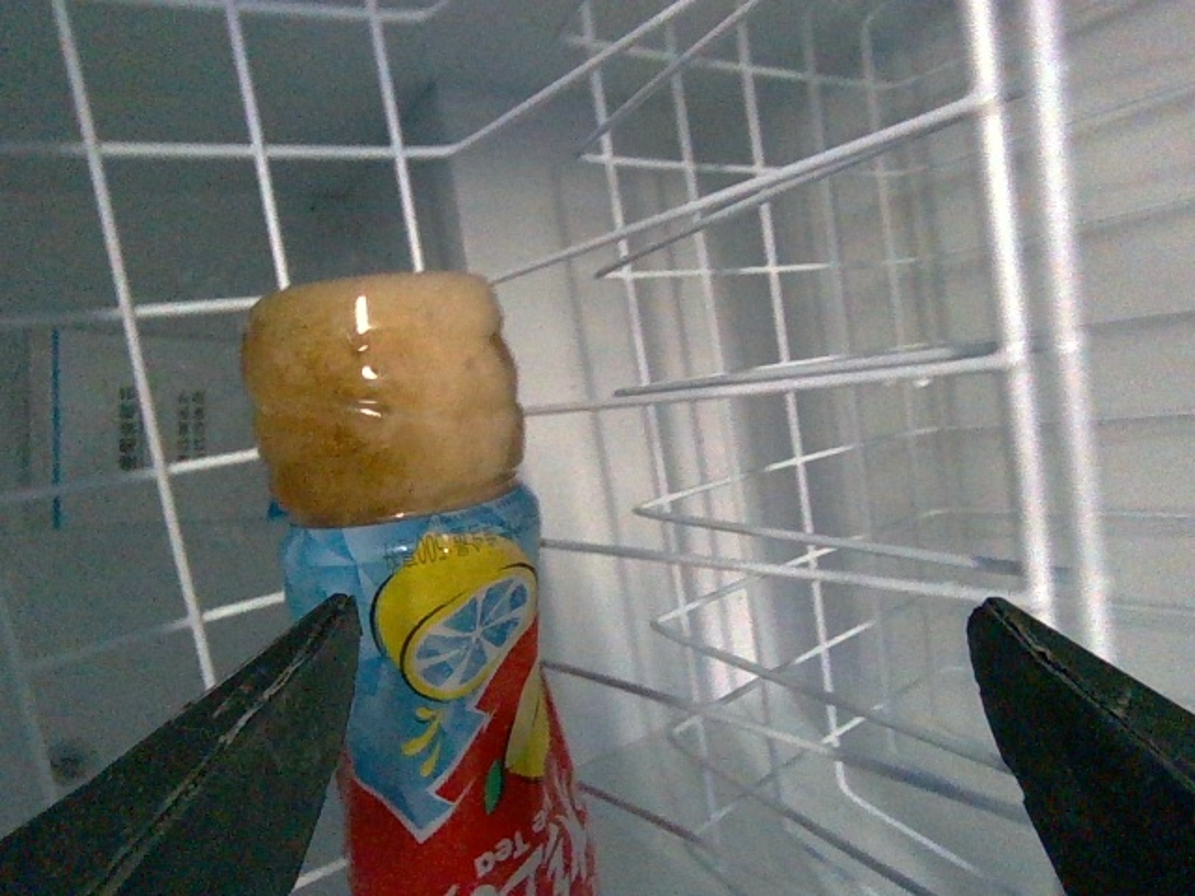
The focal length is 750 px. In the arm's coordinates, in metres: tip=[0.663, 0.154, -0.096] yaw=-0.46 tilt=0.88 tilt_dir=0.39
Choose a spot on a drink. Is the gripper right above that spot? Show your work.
Drink: at (421, 618)
Going straight down, the gripper lands at: (443, 589)
Gap right in the picture ≈ -0.003 m
Gap up in the picture ≈ -0.006 m
Picture right, in the arm's axes = (cos(yaw), sin(yaw)) = (cos(-0.46), sin(-0.46)) = (0.896, -0.444)
Picture up, in the arm's axes = (-sin(yaw), cos(yaw)) = (0.444, 0.896)
Move = gap right × picture right + gap up × picture up = -0.003 × (0.896, -0.444) + (-0.006) × (0.444, 0.896) = (-0.005, -0.004) m
Target = tip + move = (0.663, 0.154) + (-0.005, -0.004) = (0.658, 0.150) m
Distance to move = √((-0.005)² + (-0.004)²) = 0.006 m
Lined up (within 0.02 m)? 0.006 < 0.02, so yes
